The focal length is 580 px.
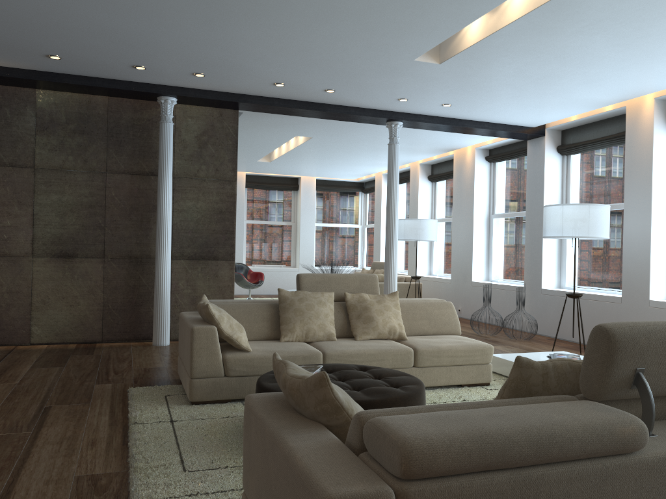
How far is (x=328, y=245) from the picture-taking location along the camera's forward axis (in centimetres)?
1523

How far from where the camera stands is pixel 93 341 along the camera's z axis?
265 inches

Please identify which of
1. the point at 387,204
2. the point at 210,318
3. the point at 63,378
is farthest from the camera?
the point at 387,204

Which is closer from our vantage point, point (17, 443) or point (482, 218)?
point (17, 443)

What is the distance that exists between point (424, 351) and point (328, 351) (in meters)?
0.83

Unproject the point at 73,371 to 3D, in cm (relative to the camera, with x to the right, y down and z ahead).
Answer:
(-236, 111, 524)

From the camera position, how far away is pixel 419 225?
9749 millimetres

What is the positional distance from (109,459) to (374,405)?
1458mm

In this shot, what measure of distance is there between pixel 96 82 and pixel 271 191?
849 cm

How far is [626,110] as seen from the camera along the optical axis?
7.23 metres

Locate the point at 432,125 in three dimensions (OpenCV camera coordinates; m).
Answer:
(1.36, -1.69, 7.83)

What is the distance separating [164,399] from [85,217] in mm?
3253

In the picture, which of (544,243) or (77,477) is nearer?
(77,477)

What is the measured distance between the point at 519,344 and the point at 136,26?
5.76 meters

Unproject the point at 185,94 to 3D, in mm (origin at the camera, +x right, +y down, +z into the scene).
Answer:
(-1699, -1789, 6651)

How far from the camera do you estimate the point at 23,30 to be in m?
4.98

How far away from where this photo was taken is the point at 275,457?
69.6 inches

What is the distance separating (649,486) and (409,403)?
166cm

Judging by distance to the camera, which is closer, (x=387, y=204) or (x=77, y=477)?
(x=77, y=477)

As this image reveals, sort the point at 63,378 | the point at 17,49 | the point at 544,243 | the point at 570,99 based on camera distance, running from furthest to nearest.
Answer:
the point at 544,243
the point at 570,99
the point at 17,49
the point at 63,378

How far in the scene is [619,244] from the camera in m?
7.47

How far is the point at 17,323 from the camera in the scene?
6.47m

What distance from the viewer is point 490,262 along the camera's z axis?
1009cm
